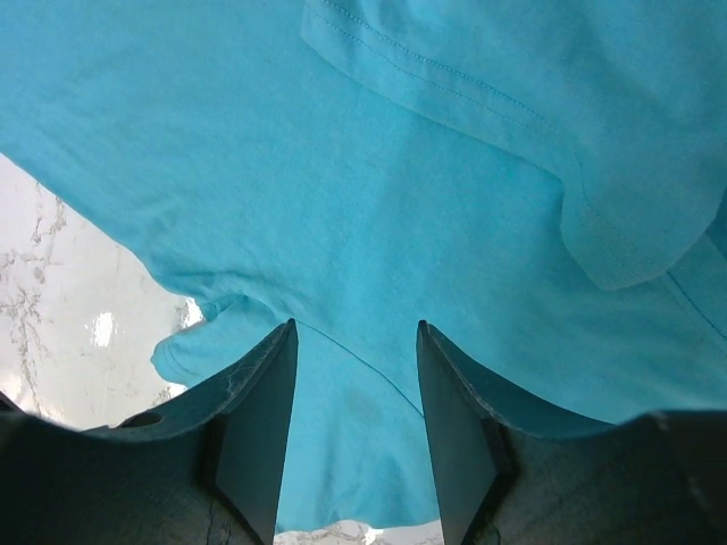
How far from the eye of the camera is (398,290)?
0.662 ft

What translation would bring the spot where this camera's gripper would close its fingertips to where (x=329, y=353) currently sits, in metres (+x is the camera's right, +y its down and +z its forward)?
(-0.014, 0.021, 0.081)

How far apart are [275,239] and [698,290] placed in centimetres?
17.6

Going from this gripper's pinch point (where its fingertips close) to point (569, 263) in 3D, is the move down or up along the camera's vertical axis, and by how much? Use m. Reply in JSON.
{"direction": "up", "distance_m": 0.024}

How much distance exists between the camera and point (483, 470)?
7.1cm

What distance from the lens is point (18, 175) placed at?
306mm

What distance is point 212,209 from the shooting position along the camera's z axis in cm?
23.6

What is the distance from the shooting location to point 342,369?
0.753ft

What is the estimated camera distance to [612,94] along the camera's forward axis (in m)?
0.140

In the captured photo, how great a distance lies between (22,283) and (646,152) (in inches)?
16.43

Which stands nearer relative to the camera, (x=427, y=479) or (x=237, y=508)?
(x=237, y=508)

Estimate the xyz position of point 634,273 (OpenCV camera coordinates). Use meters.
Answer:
(0.082, 0.000, 0.132)

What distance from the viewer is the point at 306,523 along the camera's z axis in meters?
0.280

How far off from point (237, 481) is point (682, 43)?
6.58 inches

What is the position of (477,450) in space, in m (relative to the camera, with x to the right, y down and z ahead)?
(0.019, 0.029, 0.074)

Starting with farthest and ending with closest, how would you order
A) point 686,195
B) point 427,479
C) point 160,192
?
point 160,192 → point 427,479 → point 686,195

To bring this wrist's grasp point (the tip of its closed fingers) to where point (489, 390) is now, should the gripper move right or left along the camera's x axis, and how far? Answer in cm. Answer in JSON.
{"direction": "right", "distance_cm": 2.8}

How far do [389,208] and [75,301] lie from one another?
0.261 metres

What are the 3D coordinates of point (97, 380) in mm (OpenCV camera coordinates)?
(-205, 83, 341)

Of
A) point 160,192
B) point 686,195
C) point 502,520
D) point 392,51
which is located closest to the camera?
point 502,520

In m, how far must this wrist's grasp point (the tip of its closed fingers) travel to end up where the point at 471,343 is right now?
0.066

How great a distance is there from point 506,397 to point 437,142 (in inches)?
4.61

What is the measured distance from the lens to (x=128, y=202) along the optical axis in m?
0.263

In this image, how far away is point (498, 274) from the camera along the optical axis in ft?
0.585

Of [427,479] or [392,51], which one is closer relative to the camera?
[392,51]

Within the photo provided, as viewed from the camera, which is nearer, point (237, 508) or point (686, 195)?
point (237, 508)

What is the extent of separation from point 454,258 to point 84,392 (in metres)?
0.328
